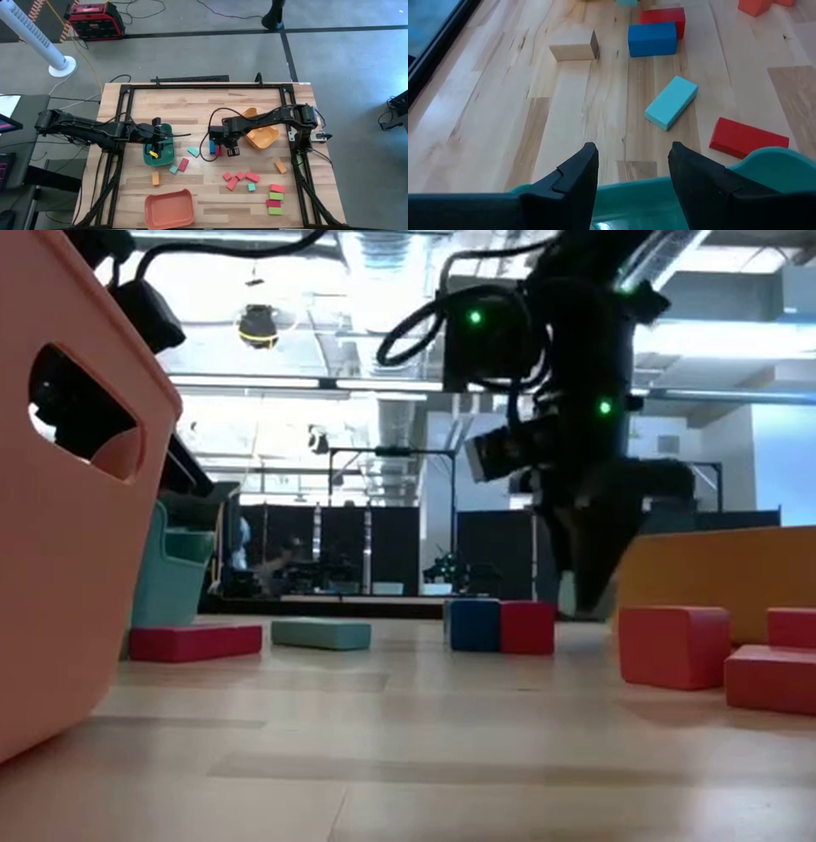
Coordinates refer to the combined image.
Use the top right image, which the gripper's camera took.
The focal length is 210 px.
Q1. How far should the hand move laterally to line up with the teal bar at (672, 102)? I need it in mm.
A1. right by 52 mm

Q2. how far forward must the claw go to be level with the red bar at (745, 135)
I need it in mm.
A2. approx. 76 mm

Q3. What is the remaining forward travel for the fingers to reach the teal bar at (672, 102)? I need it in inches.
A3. approx. 4.6 in

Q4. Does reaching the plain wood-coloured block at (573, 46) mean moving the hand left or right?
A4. left

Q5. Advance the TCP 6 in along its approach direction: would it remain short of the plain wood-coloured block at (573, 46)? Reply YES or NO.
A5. YES

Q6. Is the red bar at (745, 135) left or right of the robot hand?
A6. right

